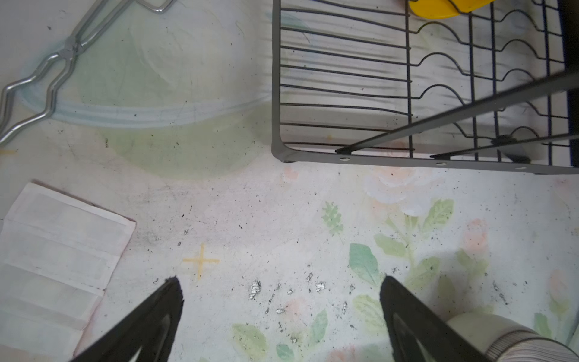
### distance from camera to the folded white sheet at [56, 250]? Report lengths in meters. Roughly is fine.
It's roughly 0.17 m from the lens.

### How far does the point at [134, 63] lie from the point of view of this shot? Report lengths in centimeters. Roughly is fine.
I'd say 19 cm.

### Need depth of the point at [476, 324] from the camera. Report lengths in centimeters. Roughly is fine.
I'd say 20 cm.

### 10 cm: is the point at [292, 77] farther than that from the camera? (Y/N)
Y.

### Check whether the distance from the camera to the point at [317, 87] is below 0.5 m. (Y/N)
Y.

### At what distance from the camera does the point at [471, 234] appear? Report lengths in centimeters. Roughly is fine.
Roughly 26 cm.

